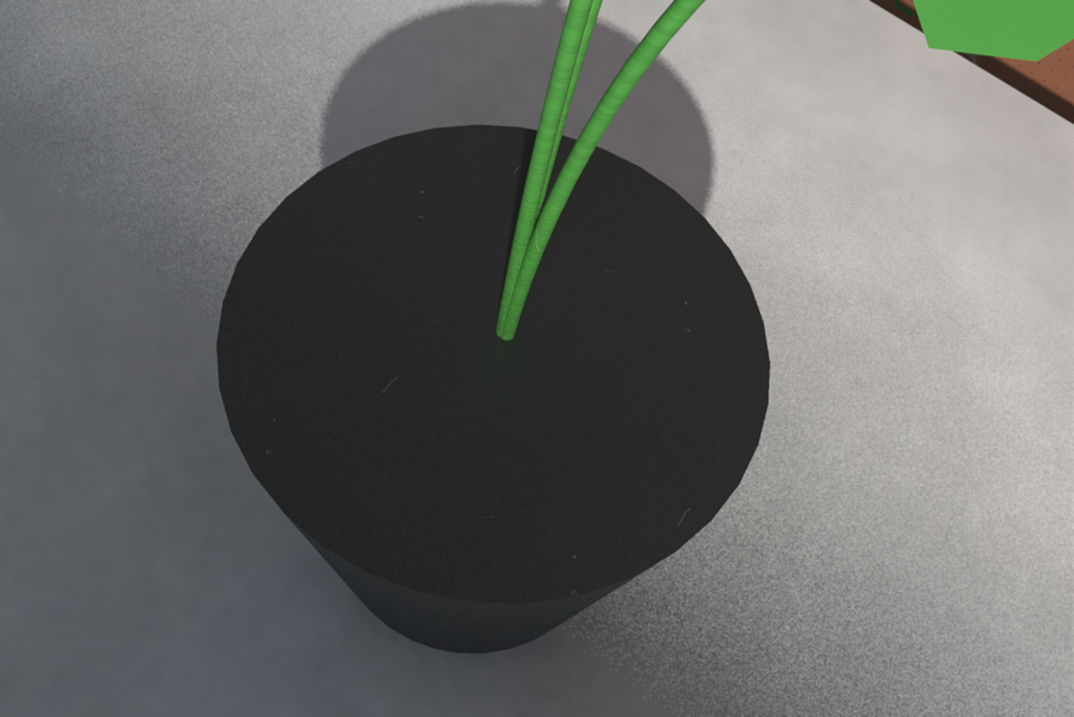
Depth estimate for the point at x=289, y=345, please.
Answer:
~26.5 centimeters
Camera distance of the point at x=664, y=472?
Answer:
~25.8 centimeters
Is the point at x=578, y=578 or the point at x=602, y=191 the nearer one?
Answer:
the point at x=578, y=578
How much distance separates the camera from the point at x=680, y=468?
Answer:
~25.9 centimeters
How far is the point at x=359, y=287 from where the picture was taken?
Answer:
~27.6 centimeters
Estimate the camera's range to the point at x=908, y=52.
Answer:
~53.5 centimeters
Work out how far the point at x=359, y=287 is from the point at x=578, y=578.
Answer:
~9.5 centimeters
